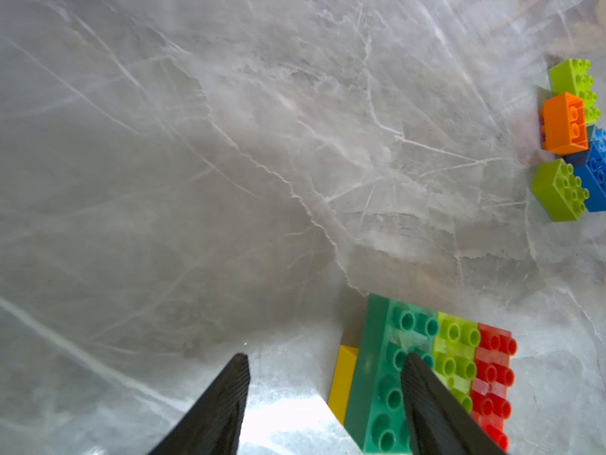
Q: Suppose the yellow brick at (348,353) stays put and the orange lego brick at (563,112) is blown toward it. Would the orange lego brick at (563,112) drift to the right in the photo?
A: no
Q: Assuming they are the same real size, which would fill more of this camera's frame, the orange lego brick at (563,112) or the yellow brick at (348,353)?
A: the yellow brick
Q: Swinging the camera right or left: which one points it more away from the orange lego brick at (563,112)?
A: left
